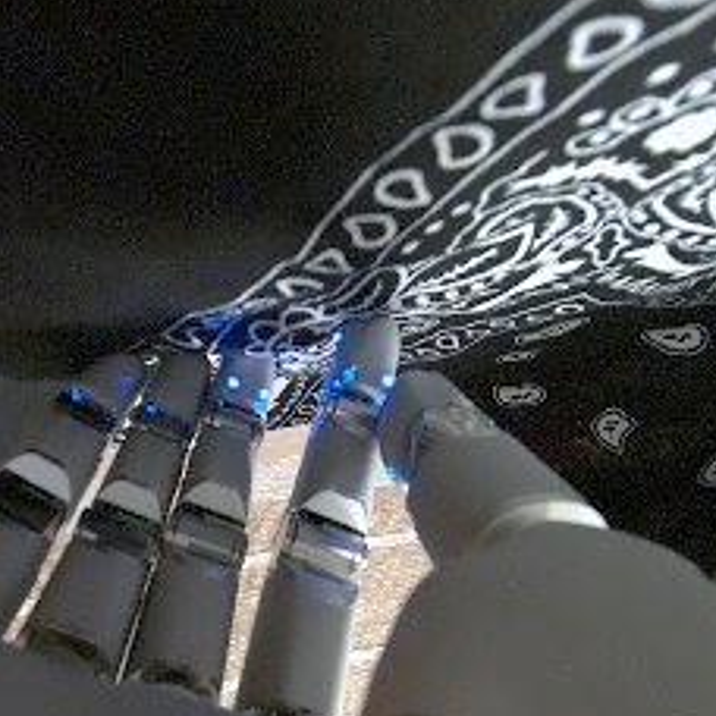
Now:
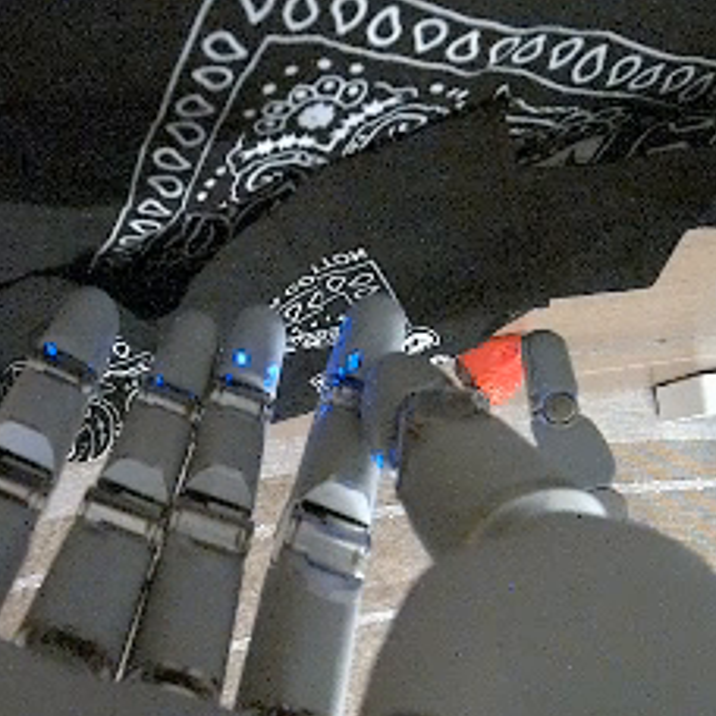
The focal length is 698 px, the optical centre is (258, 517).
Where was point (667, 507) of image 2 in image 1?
hidden
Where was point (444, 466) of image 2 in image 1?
on the gripper
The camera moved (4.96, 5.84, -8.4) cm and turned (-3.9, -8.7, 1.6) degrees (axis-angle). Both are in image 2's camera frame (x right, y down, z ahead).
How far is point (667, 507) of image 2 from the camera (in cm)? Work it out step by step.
Same point in image 1: hidden, so can't triangulate
Depth ~ 90.3 cm
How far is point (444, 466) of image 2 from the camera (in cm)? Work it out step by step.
Same point in image 1: it moves with the camera, so can't triangulate
Depth ~ 9.5 cm
